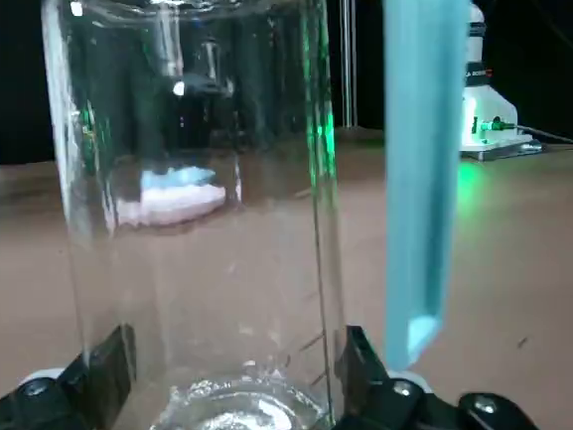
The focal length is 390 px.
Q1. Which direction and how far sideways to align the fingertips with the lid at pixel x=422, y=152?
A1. Right: 0.049 m.

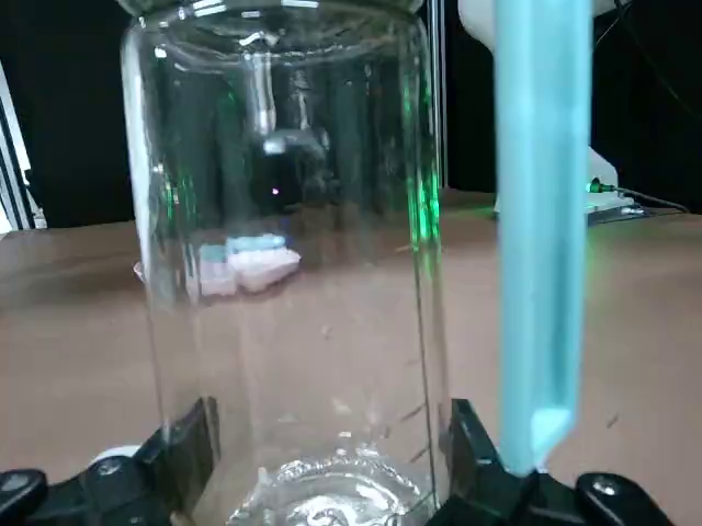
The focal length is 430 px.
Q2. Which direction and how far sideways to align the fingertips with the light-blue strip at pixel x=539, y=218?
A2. Right: 0.048 m.

